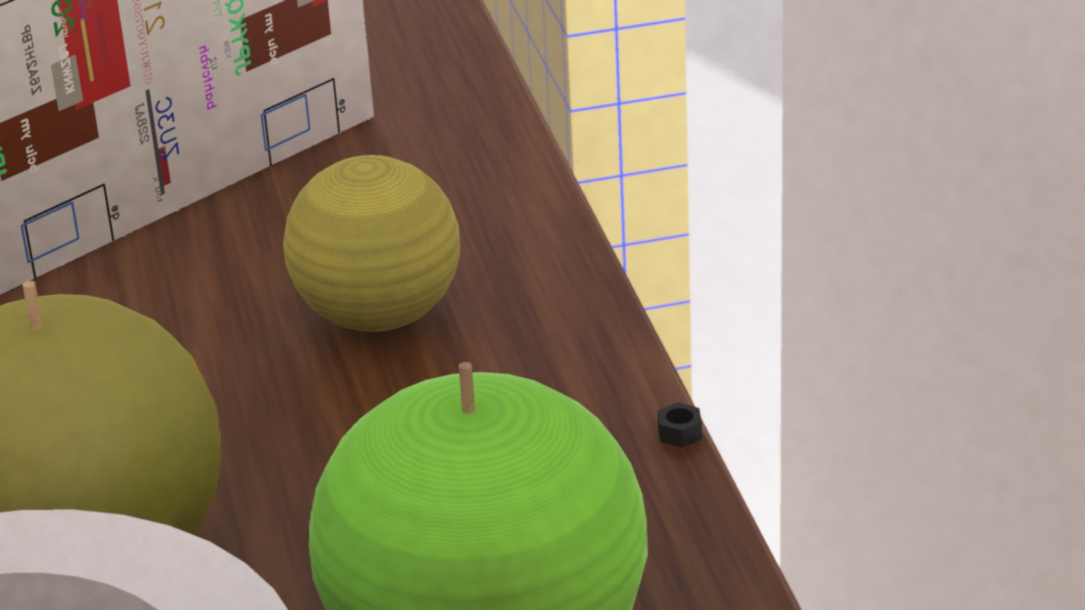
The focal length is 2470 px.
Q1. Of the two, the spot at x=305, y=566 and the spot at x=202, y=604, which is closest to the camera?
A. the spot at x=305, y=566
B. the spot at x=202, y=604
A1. B. the spot at x=202, y=604

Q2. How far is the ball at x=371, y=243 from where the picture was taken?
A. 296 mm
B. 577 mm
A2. B. 577 mm

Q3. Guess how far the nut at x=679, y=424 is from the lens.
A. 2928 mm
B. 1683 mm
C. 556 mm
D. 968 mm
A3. C. 556 mm

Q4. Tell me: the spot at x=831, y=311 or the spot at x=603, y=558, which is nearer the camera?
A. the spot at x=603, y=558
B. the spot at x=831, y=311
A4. A. the spot at x=603, y=558

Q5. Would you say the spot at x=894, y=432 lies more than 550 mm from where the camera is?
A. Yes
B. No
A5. A. Yes

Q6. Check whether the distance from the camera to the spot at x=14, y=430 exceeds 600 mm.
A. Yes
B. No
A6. B. No

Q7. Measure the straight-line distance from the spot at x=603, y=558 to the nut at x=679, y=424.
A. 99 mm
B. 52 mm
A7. A. 99 mm

